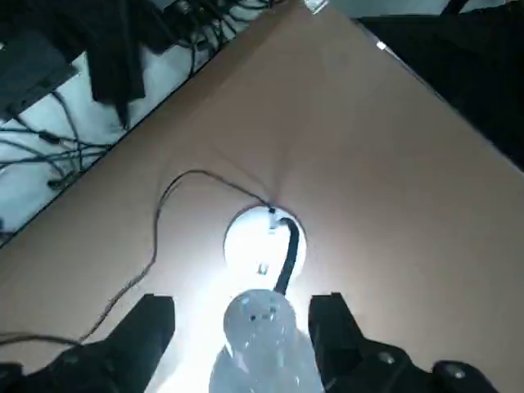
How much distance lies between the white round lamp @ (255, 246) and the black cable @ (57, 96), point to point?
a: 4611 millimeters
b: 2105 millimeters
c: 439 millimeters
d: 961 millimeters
c: 439 millimeters
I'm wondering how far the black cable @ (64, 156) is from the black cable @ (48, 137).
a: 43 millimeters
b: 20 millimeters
a: 43 millimeters
